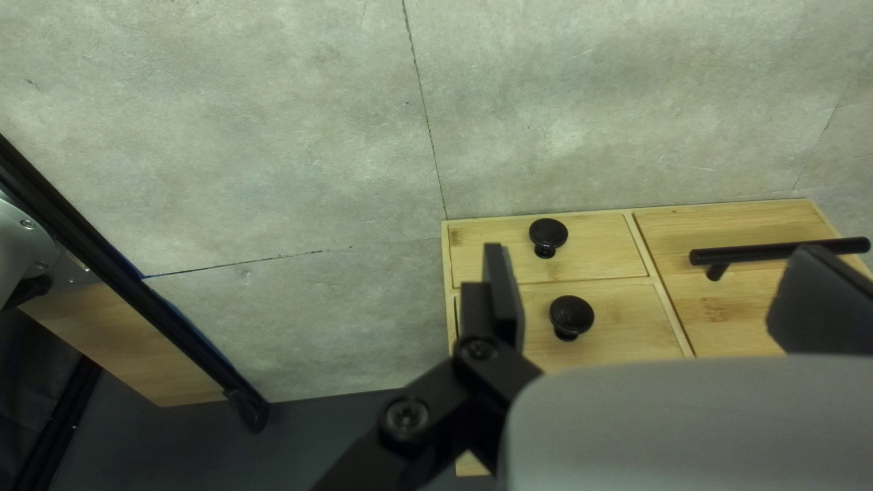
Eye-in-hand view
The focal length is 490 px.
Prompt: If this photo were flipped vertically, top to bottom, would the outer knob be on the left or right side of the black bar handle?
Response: Left.

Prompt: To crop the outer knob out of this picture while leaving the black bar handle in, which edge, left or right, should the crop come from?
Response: Left.

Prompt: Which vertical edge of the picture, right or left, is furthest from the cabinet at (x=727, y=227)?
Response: Left.

